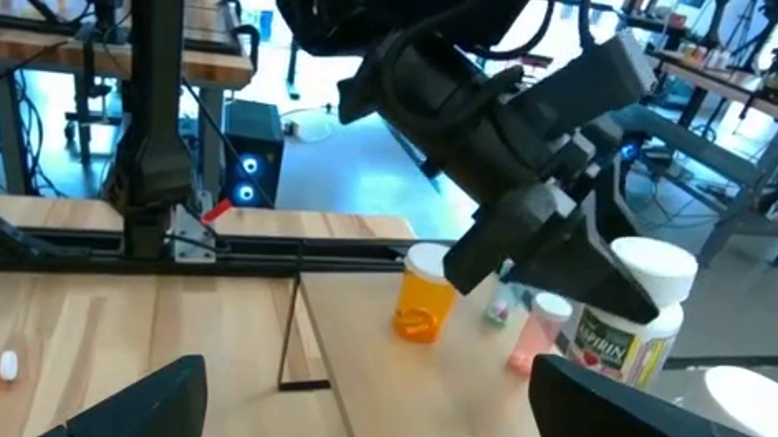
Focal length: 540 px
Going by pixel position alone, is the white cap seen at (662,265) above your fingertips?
yes

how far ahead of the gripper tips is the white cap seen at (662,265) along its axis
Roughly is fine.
around 0.17 m

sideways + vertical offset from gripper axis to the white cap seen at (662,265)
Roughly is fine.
0.16 m to the right; 0.03 m down

